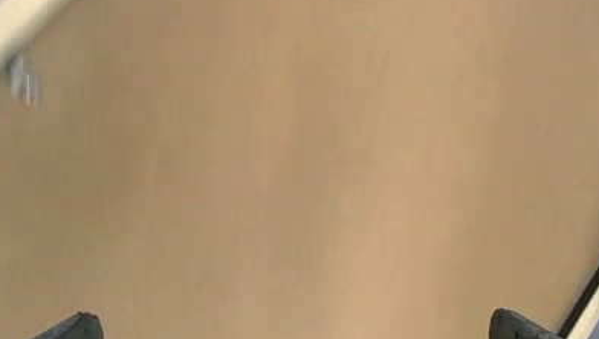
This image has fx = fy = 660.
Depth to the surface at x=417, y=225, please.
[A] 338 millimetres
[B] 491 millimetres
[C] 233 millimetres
A
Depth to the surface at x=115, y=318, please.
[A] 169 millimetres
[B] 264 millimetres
B
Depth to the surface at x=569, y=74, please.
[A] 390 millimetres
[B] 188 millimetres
A
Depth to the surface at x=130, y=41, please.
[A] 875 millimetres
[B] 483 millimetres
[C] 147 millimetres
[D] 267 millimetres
D
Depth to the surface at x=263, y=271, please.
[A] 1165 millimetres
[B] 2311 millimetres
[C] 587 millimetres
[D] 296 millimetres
D
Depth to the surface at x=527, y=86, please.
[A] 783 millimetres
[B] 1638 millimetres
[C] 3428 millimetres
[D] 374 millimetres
D
